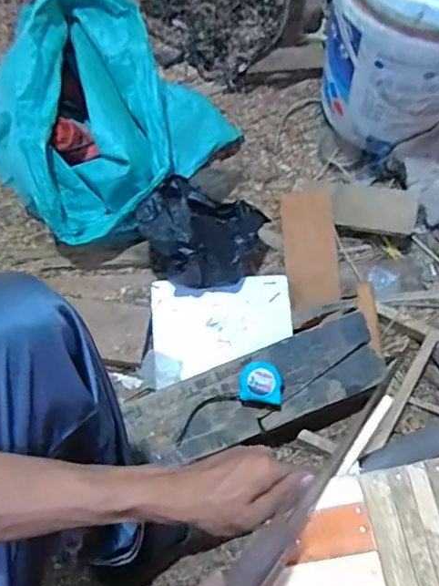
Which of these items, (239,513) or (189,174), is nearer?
(239,513)

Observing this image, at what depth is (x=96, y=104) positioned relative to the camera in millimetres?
973

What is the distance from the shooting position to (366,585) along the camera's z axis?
1.149 ft

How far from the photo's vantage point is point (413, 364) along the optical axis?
0.824 m

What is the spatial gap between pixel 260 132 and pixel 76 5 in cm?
37.1

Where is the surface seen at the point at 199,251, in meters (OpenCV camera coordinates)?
(-0.026, -0.051, 0.817)

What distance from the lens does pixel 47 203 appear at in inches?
34.60

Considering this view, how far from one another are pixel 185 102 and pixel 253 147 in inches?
6.52

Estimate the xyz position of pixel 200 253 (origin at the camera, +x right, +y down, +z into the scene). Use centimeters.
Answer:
(-2.5, -4.9, 82.4)

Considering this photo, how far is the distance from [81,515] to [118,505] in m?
0.026

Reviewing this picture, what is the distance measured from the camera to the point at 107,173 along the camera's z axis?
0.900 metres

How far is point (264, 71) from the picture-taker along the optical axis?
112.3 cm

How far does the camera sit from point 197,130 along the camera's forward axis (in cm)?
107.1

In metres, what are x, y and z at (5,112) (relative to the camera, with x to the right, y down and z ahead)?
(-0.362, -0.294, 1.000)

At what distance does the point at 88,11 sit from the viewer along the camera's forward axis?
3.248 feet

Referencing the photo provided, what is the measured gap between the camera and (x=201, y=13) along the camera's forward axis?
3.891 feet

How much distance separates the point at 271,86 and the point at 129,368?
64.6 centimetres

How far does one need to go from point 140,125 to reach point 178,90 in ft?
0.733

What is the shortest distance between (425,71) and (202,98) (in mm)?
446
